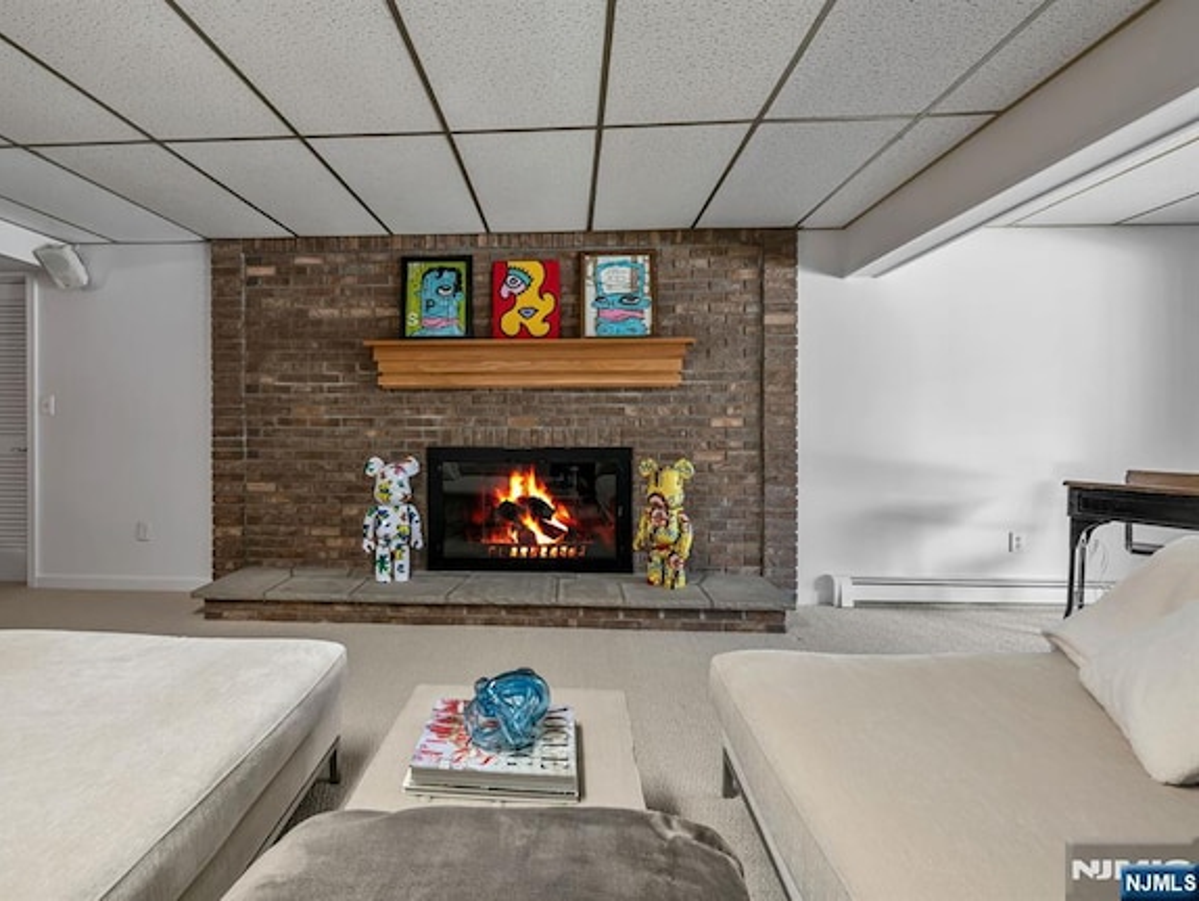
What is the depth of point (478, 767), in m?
1.248
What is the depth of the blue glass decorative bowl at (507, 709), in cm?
135.7
